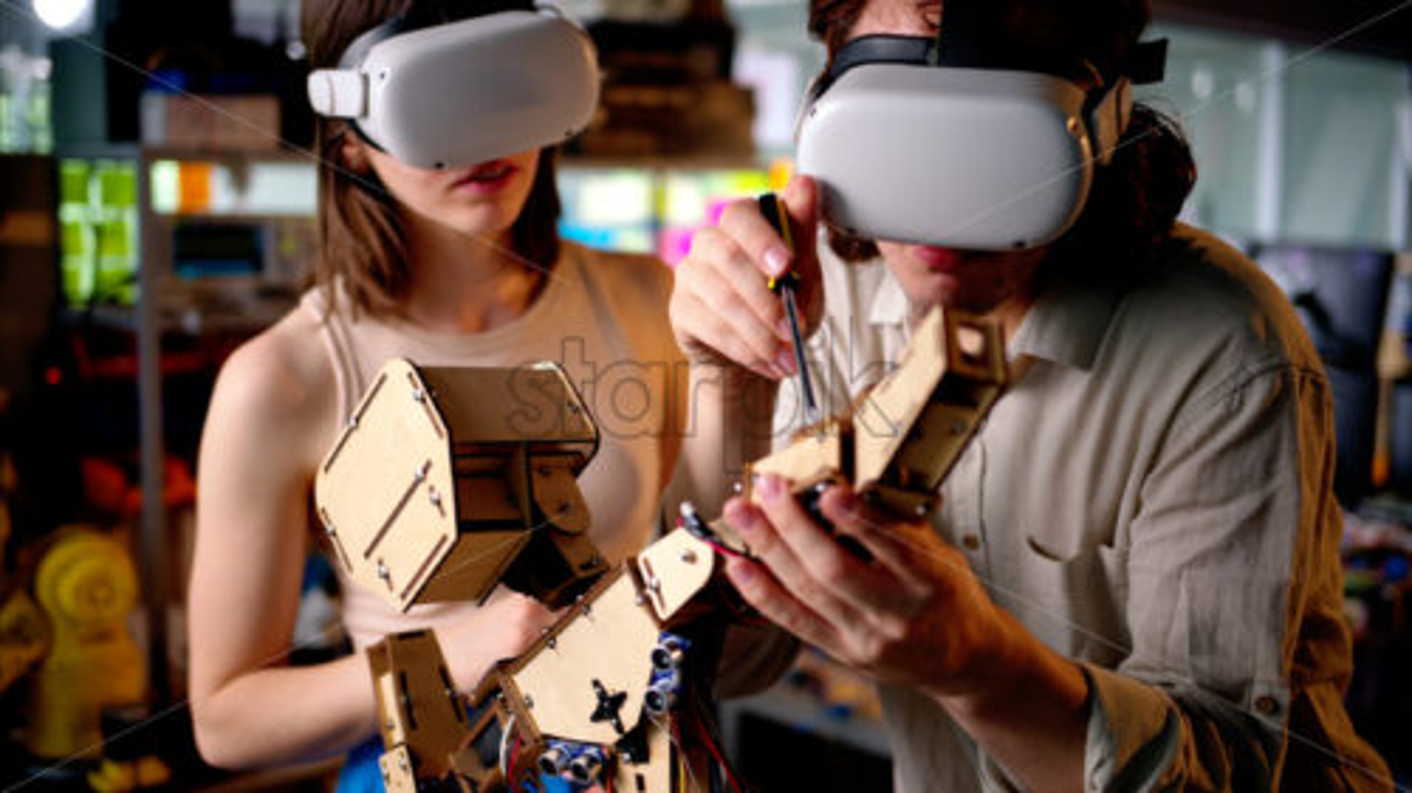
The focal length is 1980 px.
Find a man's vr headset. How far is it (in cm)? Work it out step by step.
Pixel: (961, 139)
Opposite edges: (797, 150), (1125, 125)
Size in pixels = sqrt((1125 - 797)^2 + (150 - 125)^2) = 329 px
True size ≈ 19.7 cm
Depth = focal length * true size / size in pixels = 1980 * 19.7 / 329 = 118.6 cm
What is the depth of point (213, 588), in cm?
155.6
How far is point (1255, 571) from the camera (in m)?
1.31
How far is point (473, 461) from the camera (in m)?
1.24
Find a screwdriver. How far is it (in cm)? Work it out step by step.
Pixel: (789, 300)
Opposite edges: (769, 193), (811, 421)
Size in pixels = sqrt((811 - 769)^2 + (421 - 193)^2) = 232 px
True size ≈ 14.5 cm
Depth = focal length * true size / size in pixels = 1980 * 14.5 / 232 = 123.8 cm
